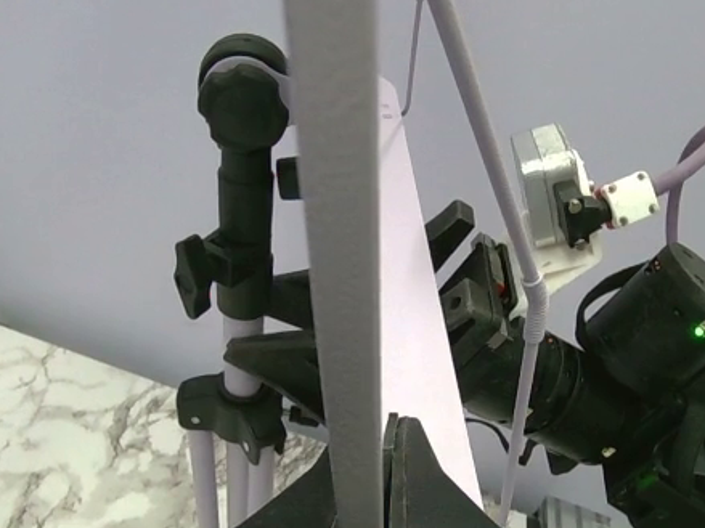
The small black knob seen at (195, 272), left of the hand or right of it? left
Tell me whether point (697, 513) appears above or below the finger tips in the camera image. below
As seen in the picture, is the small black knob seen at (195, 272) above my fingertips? yes
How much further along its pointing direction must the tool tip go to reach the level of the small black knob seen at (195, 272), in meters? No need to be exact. about 0.13 m
